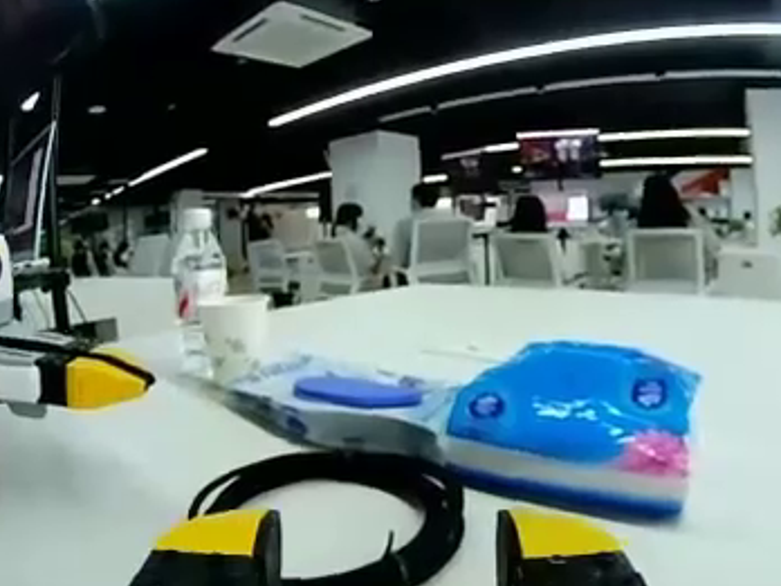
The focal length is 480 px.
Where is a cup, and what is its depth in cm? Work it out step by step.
Location: (234, 322)
Opposite edges: (206, 344), (266, 331)
Size in pixels = sqrt((266 - 206)^2 + (344 - 331)^2) = 61 px
Physical size ≈ 6.1 cm
Distance = focal length * physical size / size in pixels = 480 * 6.1 / 61 = 48.0 cm
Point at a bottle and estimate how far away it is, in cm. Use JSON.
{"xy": [198, 266], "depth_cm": 47.7}
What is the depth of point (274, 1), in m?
2.718
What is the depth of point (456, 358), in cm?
54.1
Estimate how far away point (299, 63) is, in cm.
365.9
